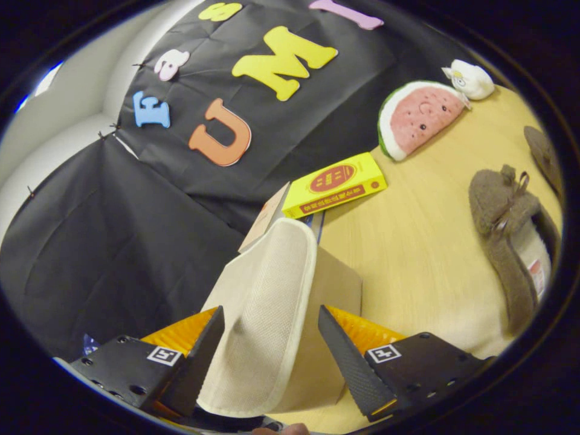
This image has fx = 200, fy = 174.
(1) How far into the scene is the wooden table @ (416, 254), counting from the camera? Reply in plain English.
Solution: The z-distance from the camera to the wooden table @ (416, 254) is 22.5 centimetres.
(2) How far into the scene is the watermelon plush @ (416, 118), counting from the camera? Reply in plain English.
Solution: The z-distance from the camera to the watermelon plush @ (416, 118) is 30.7 centimetres.
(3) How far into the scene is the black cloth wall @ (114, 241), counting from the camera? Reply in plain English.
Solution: The z-distance from the camera to the black cloth wall @ (114, 241) is 68.7 centimetres.
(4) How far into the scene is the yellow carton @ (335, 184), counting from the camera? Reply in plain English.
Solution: The z-distance from the camera to the yellow carton @ (335, 184) is 44.4 centimetres.
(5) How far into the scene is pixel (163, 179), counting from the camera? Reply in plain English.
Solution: The z-distance from the camera to pixel (163, 179) is 95.5 centimetres.
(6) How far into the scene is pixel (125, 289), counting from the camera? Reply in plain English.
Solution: The z-distance from the camera to pixel (125, 289) is 64.5 centimetres.
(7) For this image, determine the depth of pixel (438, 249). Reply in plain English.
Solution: The estimated depth of pixel (438, 249) from the camera is 19.8 centimetres.
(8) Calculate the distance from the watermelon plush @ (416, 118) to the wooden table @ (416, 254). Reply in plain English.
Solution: Between the watermelon plush @ (416, 118) and the wooden table @ (416, 254), the distance is 34.2 centimetres.
